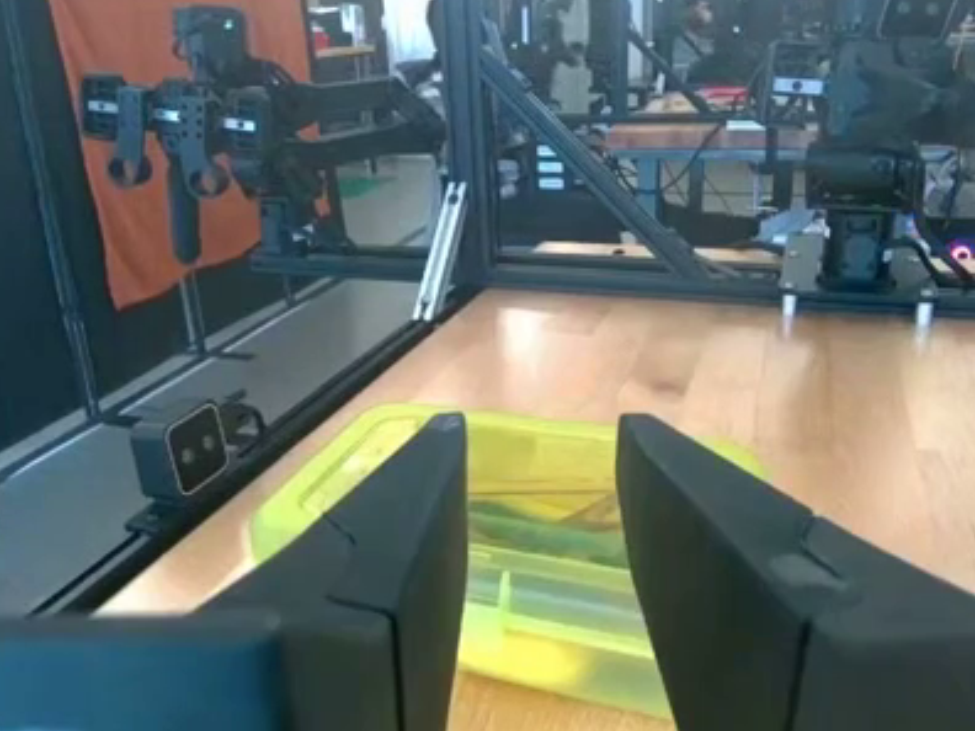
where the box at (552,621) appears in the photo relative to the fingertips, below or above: below
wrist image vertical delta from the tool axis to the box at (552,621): 151 millimeters down
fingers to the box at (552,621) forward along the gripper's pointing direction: 144 millimeters
